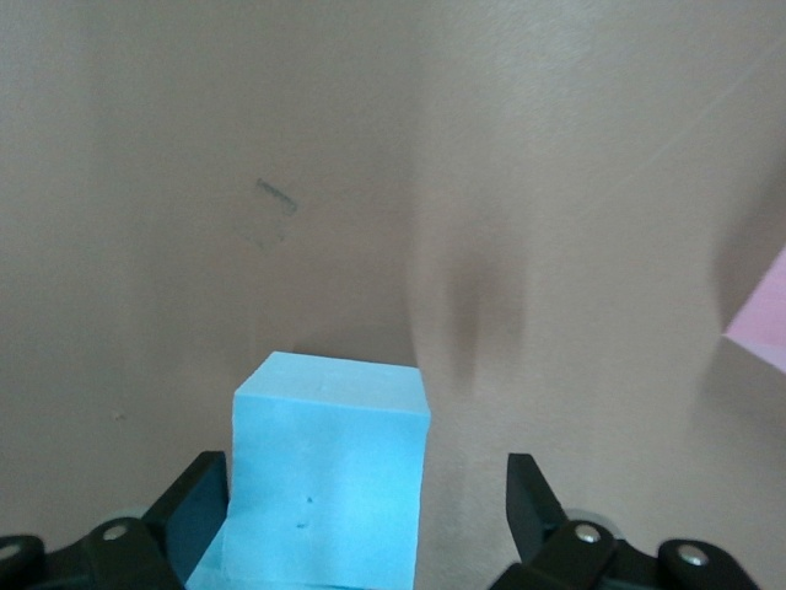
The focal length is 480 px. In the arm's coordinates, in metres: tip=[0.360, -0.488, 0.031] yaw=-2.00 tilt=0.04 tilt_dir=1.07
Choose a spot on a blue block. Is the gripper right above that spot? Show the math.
Blue block: at (329, 475)
Where the gripper would land: (367, 480)
Offset right in the image ≈ -0.008 m
Offset up in the image ≈ 0.013 m
Image right, in the arm's axes = (cos(yaw), sin(yaw)) = (cos(-2.00), sin(-2.00)) = (-0.416, -0.909)
Image up, in the arm's axes = (-sin(yaw), cos(yaw)) = (0.909, -0.416)
Move = offset right * image right + offset up * image up = -0.008 * (-0.416, -0.909) + 0.013 * (0.909, -0.416) = (0.015, 0.002) m
New position = tip + move = (0.360, -0.488) + (0.015, 0.002) = (0.375, -0.486) m
Length of the move = sqrt(0.015^2 + 0.002^2) = 0.015 m
Lined up (within 0.02 m)? 0.015 < 0.02, so yes
